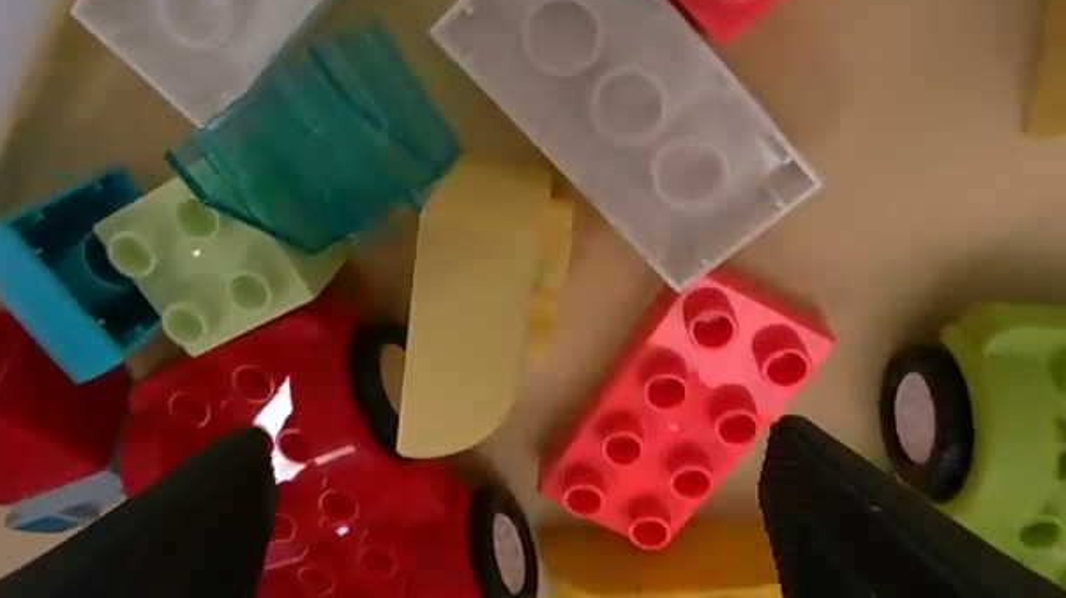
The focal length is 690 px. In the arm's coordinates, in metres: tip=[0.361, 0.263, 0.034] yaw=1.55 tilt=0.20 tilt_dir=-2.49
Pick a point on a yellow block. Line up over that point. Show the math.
Yellow block: pixel (669, 577)
Where the gripper would land: (537, 369)
Gap right in the image ~ 0.027 m
Gap up in the image ~ -0.060 m
Image right, in the arm's axes = (cos(yaw), sin(yaw)) = (cos(1.55), sin(1.55)) = (0.021, 1.000)
Image up, in the arm's axes = (-sin(yaw), cos(yaw)) = (-1.000, 0.021)
Move = gap right * image right + gap up * image up = 0.027 * (0.021, 1.000) + (-0.060) * (-1.000, 0.021) = (0.061, 0.026) m
Goal = tip + move = (0.361, 0.263) + (0.061, 0.026) = (0.422, 0.289) m
Length of the move = sqrt(0.061**2 + 0.026**2) = 0.066 m
Lined up already (within 0.02 m)? 0.066 >= 0.02, so no
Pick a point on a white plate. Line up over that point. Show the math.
White plate: pixel (627, 99)
Where the gripper would land: (537, 369)
Gap right in the image ~ 0.013 m
Gap up in the image ~ 0.044 m
Image right, in the arm's axes = (cos(yaw), sin(yaw)) = (cos(1.55), sin(1.55)) = (0.021, 1.000)
Image up, in the arm's axes = (-sin(yaw), cos(yaw)) = (-1.000, 0.021)
Move = gap right * image right + gap up * image up = 0.013 * (0.021, 1.000) + 0.044 * (-1.000, 0.021) = (-0.044, 0.014) m
Goal = tip + move = (0.361, 0.263) + (-0.044, 0.014) = (0.317, 0.277) m
Length of the move = sqrt((-0.044)**2 + 0.014**2) = 0.046 m
Lined up already (within 0.02 m)? 0.046 >= 0.02, so no
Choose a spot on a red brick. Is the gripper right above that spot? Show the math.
Red brick: pixel (687, 406)
Where the gripper would land: (537, 369)
Gap right in the image ~ 0.028 m
Gap up in the image ~ -0.018 m
Image right, in the arm's axes = (cos(yaw), sin(yaw)) = (cos(1.55), sin(1.55)) = (0.021, 1.000)
Image up, in the arm's axes = (-sin(yaw), cos(yaw)) = (-1.000, 0.021)
Move = gap right * image right + gap up * image up = 0.028 * (0.021, 1.000) + (-0.018) * (-1.000, 0.021) = (0.019, 0.028) m
Goal = tip + move = (0.361, 0.263) + (0.019, 0.028) = (0.380, 0.291) m
Length of the move = sqrt(0.019**2 + 0.028**2) = 0.034 m
Lined up (within 0.02 m)? 0.034 >= 0.02, so no
